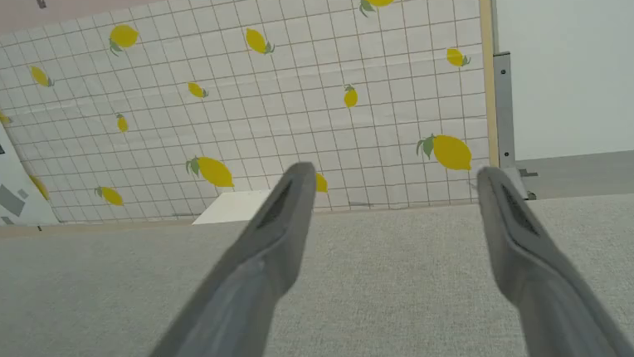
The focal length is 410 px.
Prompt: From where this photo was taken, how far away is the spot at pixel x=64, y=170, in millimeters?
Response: Approximately 1247mm.

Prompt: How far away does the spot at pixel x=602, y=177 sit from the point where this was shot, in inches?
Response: Approximately 38.2in.

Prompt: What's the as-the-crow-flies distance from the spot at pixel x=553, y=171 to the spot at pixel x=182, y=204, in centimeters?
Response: Approximately 99.9cm.

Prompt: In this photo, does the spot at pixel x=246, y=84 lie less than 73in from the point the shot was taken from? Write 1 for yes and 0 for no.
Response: 1

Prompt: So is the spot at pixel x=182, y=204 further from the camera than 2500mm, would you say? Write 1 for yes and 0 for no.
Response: 0

